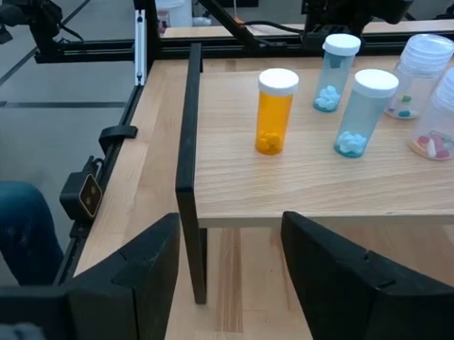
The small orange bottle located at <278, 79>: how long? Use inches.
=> I'd put the small orange bottle located at <278, 79> at 2.5 inches.
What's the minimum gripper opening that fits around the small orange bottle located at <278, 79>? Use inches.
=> Roughly 0.8 inches.
